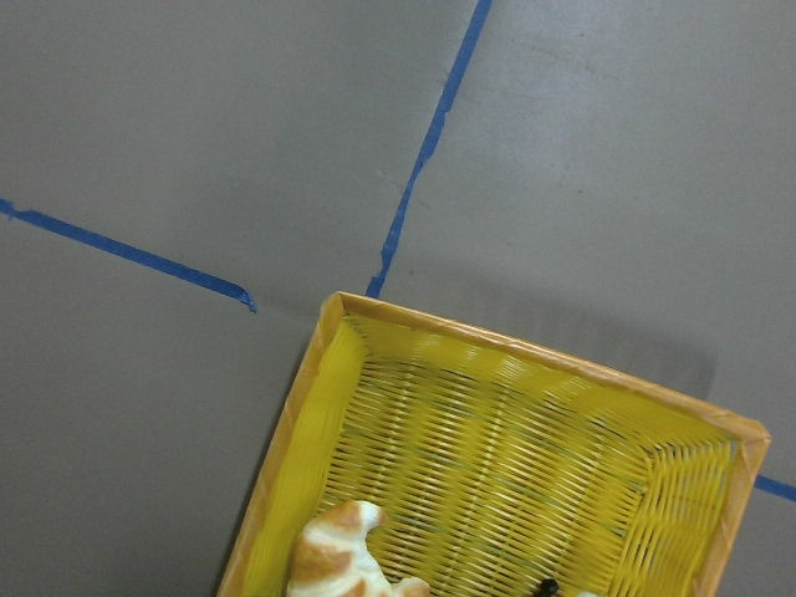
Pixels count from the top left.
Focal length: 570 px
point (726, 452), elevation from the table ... 2.3 in
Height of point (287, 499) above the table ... 2.1 in
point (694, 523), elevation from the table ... 2.0 in
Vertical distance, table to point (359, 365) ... 0.7 in
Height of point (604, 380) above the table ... 2.7 in
